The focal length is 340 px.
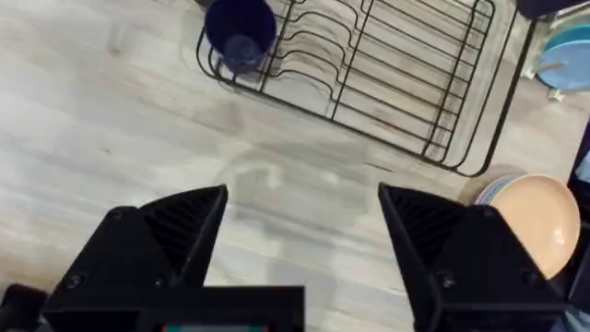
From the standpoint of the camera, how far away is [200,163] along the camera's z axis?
0.474 m

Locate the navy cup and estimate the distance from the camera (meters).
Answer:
(241,36), 0.455 meters

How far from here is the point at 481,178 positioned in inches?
22.03

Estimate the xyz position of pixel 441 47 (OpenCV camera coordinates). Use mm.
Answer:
(225, -180, 534)

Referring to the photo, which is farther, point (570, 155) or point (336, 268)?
point (570, 155)

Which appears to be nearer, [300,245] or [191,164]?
[191,164]

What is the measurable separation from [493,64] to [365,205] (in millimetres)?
316

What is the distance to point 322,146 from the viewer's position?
506 millimetres

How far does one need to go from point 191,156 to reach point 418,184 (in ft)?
1.152

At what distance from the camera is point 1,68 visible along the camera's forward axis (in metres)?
0.424

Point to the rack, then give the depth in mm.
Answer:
(387, 74), 518 mm

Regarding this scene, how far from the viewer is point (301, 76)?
495 millimetres

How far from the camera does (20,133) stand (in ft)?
1.413

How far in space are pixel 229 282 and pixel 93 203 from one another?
214 mm

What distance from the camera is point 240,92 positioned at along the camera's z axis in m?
0.480

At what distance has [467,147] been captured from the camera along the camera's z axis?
50.0 centimetres

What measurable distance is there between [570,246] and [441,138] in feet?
0.906

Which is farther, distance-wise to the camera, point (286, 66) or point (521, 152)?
point (521, 152)

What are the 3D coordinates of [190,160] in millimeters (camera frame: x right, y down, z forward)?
(-152, -2, 471)
